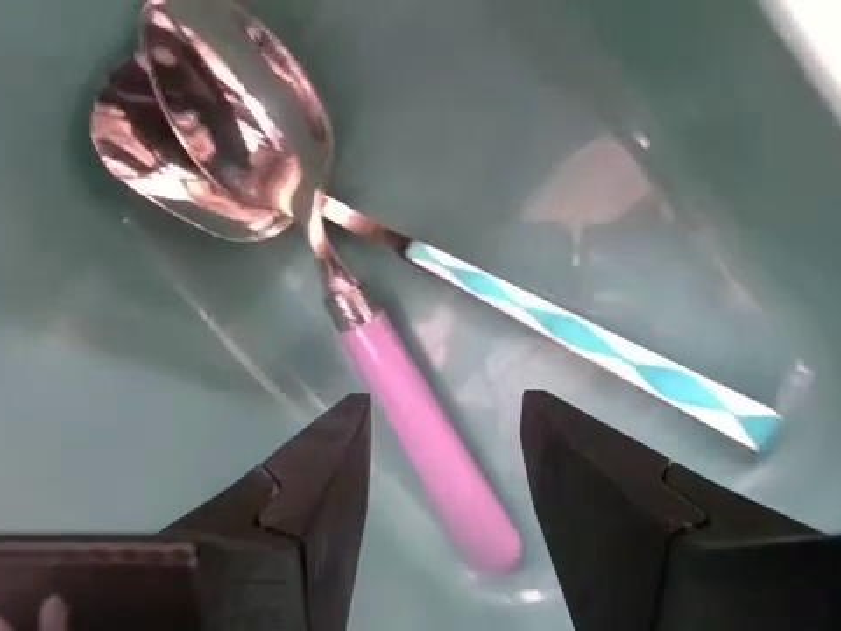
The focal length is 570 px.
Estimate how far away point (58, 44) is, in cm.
11.0
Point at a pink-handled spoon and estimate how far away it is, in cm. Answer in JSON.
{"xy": [424, 437], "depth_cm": 14.7}
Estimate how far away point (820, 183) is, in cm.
12.8
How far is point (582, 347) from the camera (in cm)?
13.6
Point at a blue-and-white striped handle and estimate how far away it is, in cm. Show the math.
Location: (591, 347)
Edges: (404, 250), (775, 436)
Size in the image = sqrt((775 - 404)^2 + (436 - 250)^2) = 415 px
Real size: about 10.6 cm
Distance from the camera = focal length * real size / size in the image = 570 * 10.6 / 415 = 14.6 cm
